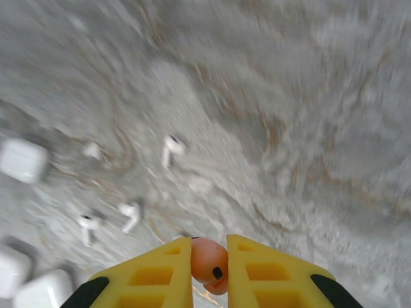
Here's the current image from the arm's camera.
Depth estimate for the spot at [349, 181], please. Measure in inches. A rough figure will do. approximately 9 in
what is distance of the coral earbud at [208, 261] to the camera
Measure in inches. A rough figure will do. approximately 3 in
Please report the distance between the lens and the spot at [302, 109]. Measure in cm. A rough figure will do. approximately 24 cm
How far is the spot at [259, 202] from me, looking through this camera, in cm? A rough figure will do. approximately 23 cm
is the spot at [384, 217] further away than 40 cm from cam no
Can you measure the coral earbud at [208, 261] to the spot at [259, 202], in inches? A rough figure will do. approximately 6 in
